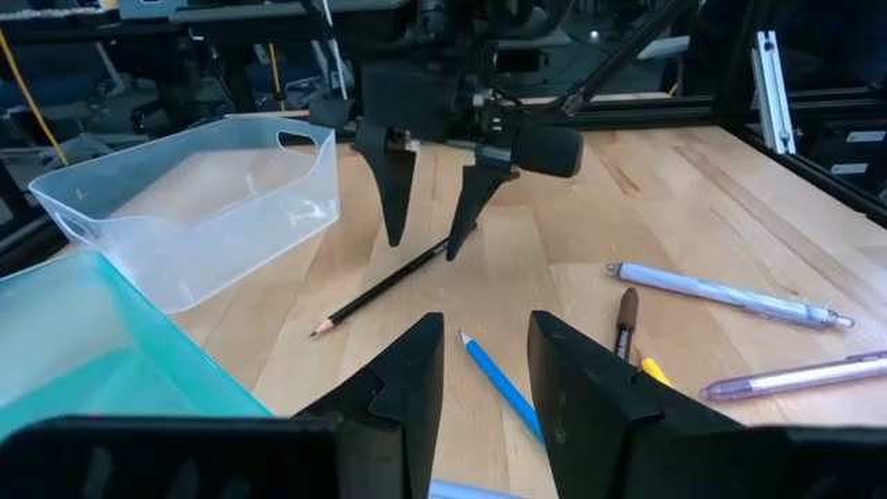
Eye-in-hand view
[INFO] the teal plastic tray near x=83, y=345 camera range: 27.7 centimeters
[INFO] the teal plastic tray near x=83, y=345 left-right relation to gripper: left
